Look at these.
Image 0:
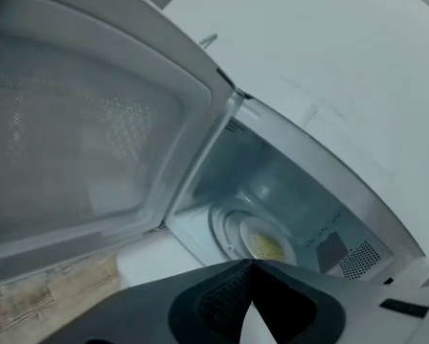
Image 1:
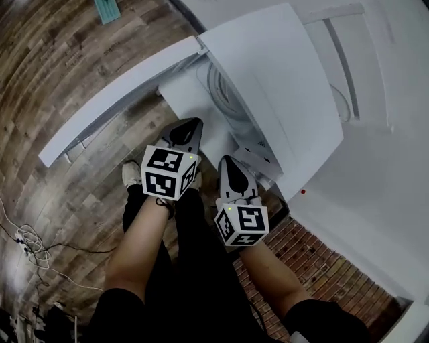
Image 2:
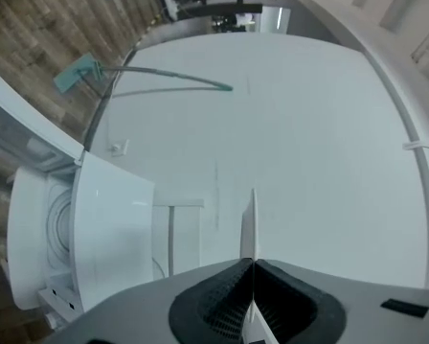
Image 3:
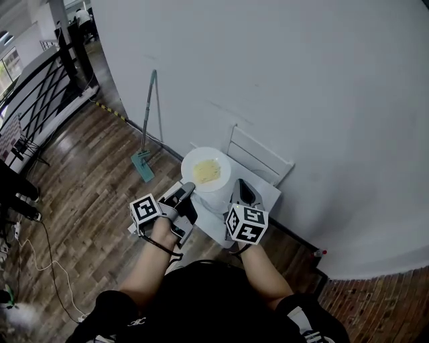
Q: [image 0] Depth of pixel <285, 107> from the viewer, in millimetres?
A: 433 mm.
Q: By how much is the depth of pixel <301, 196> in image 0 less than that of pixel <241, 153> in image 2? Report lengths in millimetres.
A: 214 mm.
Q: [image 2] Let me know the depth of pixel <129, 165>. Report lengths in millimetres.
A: 666 mm.
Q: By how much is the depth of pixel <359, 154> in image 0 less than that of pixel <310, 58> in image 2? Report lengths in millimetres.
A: 401 mm.
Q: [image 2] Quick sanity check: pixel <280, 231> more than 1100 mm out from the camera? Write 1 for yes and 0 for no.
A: 0
